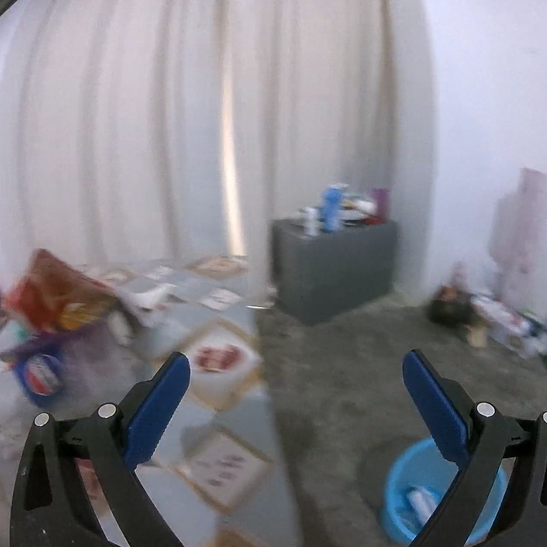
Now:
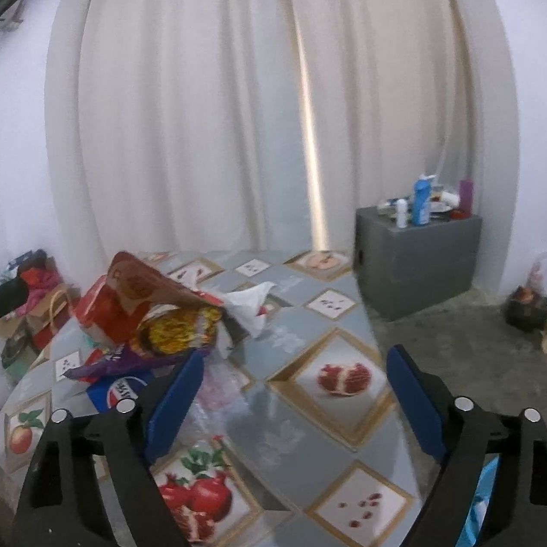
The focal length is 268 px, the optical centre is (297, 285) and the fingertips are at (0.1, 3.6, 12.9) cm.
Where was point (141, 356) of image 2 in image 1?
[49, 333]
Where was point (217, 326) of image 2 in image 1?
[114, 313]
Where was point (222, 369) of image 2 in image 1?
[118, 351]
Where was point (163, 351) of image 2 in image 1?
[67, 329]
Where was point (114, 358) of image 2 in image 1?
[30, 338]
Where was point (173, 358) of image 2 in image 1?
[75, 333]
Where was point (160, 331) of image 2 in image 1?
[68, 316]
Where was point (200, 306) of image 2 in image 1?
[100, 296]
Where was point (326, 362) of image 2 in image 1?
[205, 345]
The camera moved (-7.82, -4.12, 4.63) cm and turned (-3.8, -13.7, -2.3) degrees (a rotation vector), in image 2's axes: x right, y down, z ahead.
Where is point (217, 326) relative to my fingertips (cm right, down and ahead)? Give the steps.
In image 1: (114, 313)
Lens distortion: noticeable, but triangulation still works here
Corrected for the turn = (114, 313) rotated by (3.8, 13.7, 2.3) degrees = (196, 288)
Parallax in y = 288 - 326 = -38 px
Pixels from centre = 288 - 285 = 3 px
Depth = (focal length * move down - pixels from centre * move ahead) / parallax = (268 * (-4.12) - 3 * 4.63) / (-38) = (-1104.16 - 13.89) / (-38) = -1118.05 / (-38) = 29.4 cm
Right of the camera ~ -9.1 cm
Down from the camera ~ 4.6 cm
Offset = (right, down, depth) - fingertips = (-9.1, 4.6, 29.4) - (0.1, 3.6, 12.9) = (-9.2, 1.0, 16.5) cm
Between the fingers? no
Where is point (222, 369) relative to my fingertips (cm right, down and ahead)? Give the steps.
In image 1: (118, 351)
Lens distortion: too large to triangulate
Depth by eye ~ 33.0 cm
Right of the camera ~ -9.7 cm
Down from the camera ~ 11.1 cm
Offset = (right, down, depth) - fingertips = (-9.7, 11.1, 33.0) - (0.1, 3.6, 12.9) = (-9.8, 7.5, 20.1) cm
Between the fingers? no
